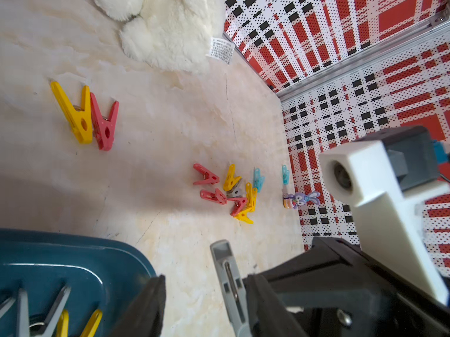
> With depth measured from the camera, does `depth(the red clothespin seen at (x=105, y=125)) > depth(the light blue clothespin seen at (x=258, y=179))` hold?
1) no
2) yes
1
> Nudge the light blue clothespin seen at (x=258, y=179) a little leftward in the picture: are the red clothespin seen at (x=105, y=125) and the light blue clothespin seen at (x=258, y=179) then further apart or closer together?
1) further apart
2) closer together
2
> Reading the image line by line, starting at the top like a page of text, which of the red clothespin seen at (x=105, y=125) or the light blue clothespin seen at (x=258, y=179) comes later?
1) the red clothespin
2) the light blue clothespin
2
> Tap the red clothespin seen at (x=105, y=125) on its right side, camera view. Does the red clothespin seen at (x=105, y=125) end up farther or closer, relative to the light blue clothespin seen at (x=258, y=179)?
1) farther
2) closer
1
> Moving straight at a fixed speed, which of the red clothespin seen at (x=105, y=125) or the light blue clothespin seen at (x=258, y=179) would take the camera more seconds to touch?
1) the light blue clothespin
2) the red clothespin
1
